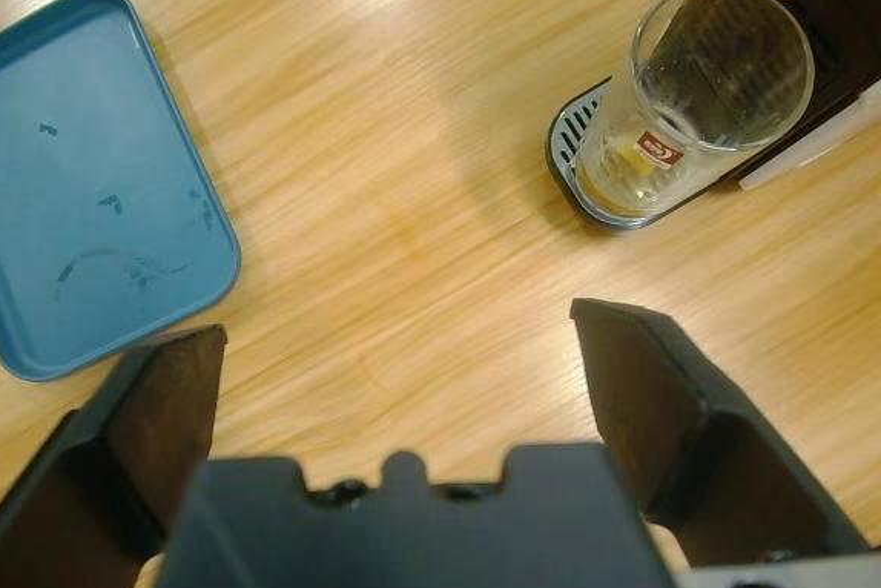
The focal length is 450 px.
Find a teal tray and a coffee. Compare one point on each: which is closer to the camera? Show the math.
Teal tray: pixel (60, 175), depth ≈ 29.7 cm
Coffee: pixel (628, 191), depth ≈ 21.6 cm
Compare the depths: 21.6 < 29.7
Closer: coffee
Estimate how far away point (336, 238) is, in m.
0.29
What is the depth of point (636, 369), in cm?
9.2
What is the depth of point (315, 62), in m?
0.29
